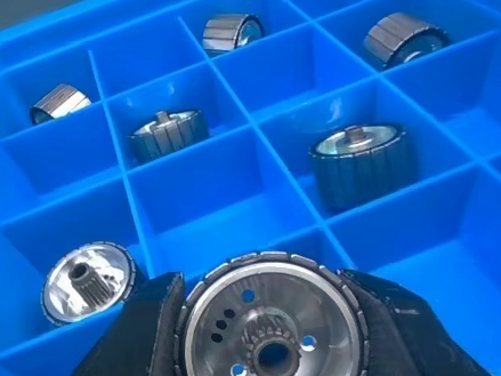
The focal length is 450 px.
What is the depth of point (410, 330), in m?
0.07
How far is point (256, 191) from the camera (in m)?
0.18
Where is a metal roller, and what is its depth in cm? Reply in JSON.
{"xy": [272, 348], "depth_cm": 9.1}
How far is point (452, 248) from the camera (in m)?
0.15
